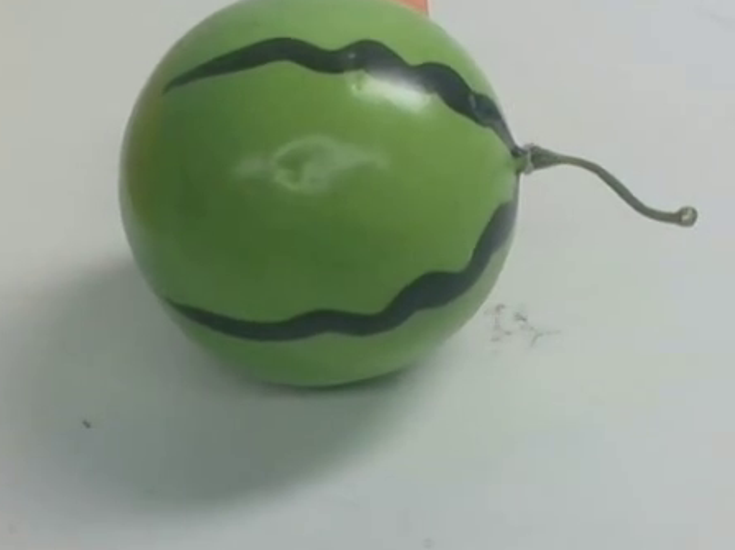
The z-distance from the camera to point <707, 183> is 343 mm.
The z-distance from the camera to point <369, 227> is 252 mm.
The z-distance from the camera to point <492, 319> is 313 mm.
